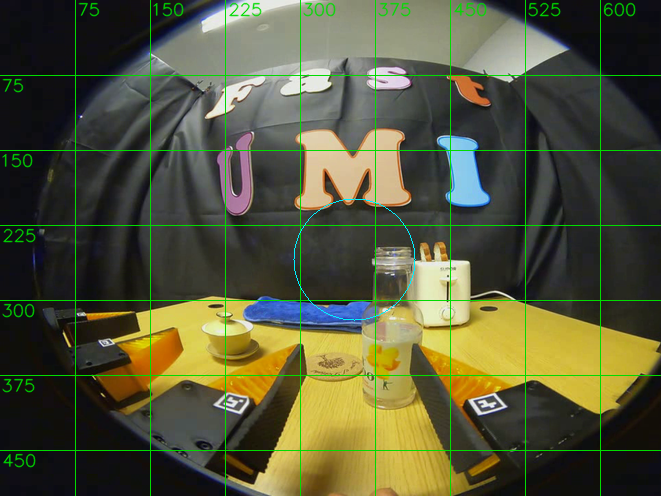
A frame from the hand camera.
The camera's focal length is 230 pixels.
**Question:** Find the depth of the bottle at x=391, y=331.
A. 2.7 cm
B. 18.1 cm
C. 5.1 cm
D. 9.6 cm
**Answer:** B

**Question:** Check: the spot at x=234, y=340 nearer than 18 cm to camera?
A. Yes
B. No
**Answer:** B

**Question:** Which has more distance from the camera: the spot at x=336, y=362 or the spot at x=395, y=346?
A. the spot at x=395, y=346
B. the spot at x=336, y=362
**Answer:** B

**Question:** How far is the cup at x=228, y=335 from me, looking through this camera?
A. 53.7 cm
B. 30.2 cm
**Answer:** B

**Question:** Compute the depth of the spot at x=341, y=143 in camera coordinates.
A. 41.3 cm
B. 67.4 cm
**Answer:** B

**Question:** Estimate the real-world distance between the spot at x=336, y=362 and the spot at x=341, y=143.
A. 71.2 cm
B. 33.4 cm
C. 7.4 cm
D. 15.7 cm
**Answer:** A

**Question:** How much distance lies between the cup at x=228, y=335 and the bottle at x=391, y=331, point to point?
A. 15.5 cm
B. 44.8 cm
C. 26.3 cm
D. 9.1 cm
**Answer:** C

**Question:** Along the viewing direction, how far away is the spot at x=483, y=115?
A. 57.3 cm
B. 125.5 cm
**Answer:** A

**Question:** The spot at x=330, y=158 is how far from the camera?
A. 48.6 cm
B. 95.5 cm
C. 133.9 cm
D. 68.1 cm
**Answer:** D

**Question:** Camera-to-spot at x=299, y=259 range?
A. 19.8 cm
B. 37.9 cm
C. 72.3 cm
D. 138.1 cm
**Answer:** C

